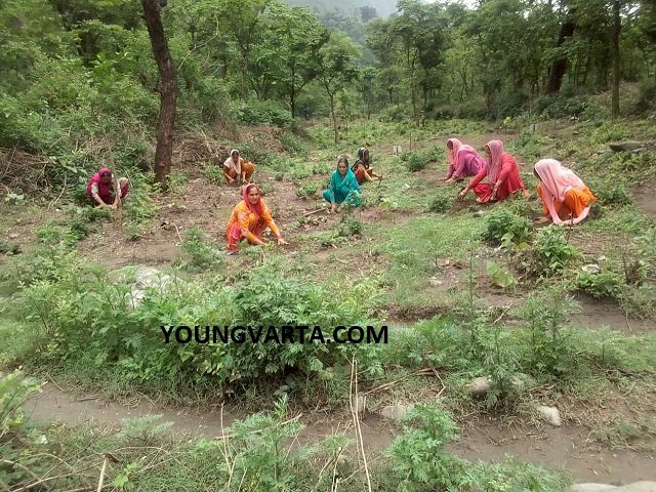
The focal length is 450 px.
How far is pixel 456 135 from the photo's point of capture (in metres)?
16.2

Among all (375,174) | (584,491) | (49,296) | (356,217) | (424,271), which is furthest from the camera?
(375,174)

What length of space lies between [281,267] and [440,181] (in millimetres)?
5463

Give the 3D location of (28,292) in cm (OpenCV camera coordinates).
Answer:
(-229, 36, 346)

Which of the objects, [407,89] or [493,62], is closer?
[493,62]

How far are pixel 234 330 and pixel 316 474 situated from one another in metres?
1.04

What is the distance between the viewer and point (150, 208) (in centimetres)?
796

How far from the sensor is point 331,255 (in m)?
5.41

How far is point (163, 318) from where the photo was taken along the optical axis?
9.84ft

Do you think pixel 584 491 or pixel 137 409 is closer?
pixel 584 491

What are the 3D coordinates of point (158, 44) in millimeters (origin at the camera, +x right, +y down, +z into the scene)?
(-3067, -3641, 8203)

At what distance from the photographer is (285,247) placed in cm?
600

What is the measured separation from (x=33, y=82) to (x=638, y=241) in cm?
1204

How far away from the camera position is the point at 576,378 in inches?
108

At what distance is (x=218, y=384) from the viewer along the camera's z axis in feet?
9.50

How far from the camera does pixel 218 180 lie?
10312 millimetres

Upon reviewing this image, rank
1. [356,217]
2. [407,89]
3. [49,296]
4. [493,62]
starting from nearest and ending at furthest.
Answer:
[49,296], [356,217], [493,62], [407,89]

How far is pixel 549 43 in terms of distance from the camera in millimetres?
16047

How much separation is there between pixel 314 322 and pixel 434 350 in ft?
2.77

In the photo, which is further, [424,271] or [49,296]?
[424,271]

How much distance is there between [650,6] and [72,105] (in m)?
11.9

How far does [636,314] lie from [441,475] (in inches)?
95.5

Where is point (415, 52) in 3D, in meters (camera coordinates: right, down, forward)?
(4.12, -9.08, 21.33)
